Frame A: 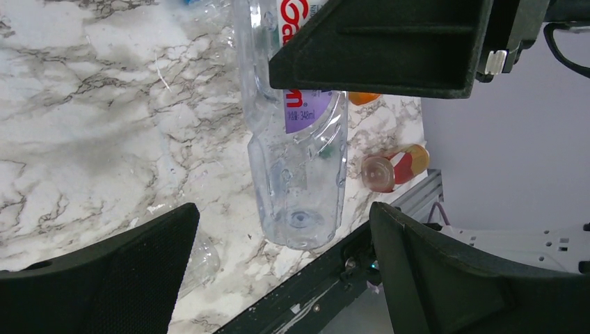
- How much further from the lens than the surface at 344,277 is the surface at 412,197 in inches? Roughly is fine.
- approximately 7 inches
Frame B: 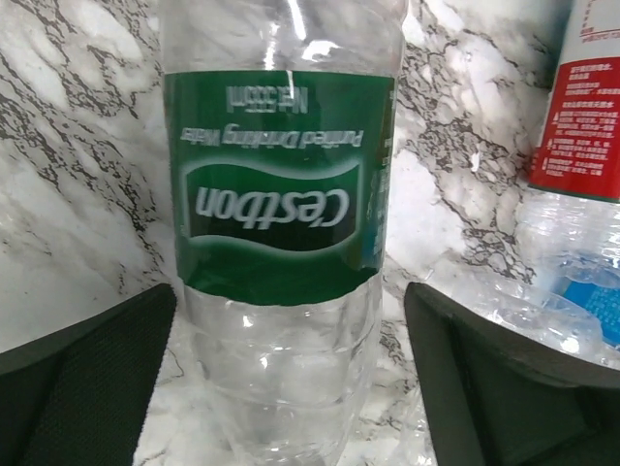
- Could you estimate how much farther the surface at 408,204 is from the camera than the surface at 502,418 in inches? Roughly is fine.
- approximately 4 inches
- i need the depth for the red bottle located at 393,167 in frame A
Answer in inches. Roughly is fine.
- approximately 20 inches
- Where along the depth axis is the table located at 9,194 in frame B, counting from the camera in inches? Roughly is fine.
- approximately 5 inches
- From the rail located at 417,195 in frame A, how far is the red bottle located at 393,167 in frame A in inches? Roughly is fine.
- approximately 10 inches
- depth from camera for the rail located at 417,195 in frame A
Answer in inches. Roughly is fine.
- approximately 28 inches
